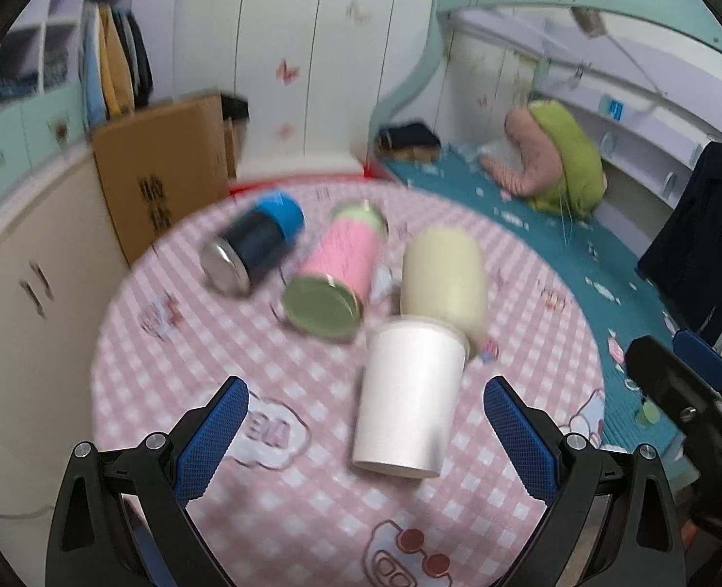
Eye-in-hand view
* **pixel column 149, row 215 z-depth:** 0.840 meters
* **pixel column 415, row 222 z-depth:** 0.409 meters
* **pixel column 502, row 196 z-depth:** 1.280 meters
